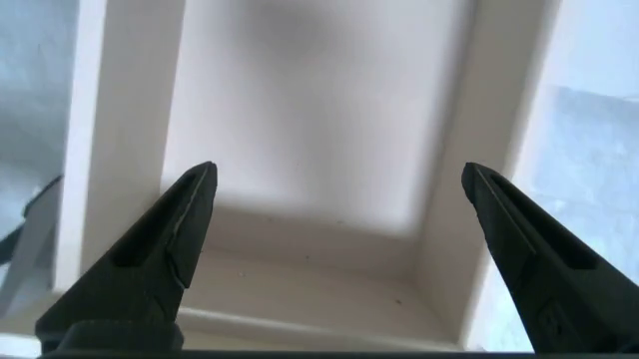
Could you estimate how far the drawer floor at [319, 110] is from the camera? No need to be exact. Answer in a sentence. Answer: It's 39 centimetres away.
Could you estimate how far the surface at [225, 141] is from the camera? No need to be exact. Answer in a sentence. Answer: It's 39 centimetres away.
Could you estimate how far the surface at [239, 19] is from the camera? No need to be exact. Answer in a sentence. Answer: It's 37 centimetres away.
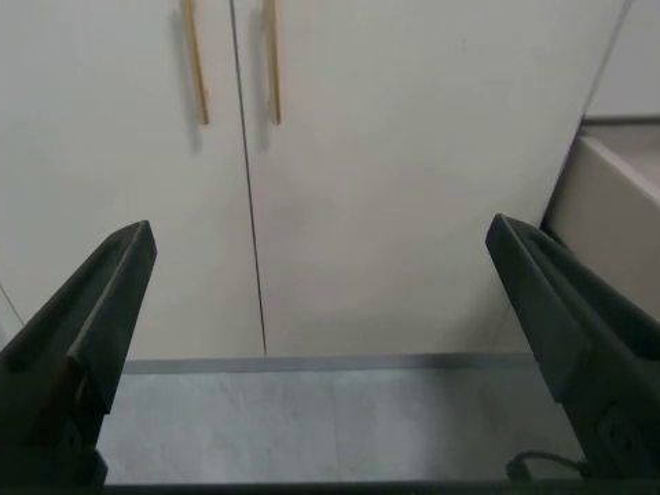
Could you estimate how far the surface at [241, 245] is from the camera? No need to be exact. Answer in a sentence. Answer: It's 65 centimetres away.
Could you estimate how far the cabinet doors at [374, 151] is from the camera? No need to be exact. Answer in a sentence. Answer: It's 57 centimetres away.
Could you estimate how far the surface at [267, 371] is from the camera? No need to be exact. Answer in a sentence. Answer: It's 89 centimetres away.
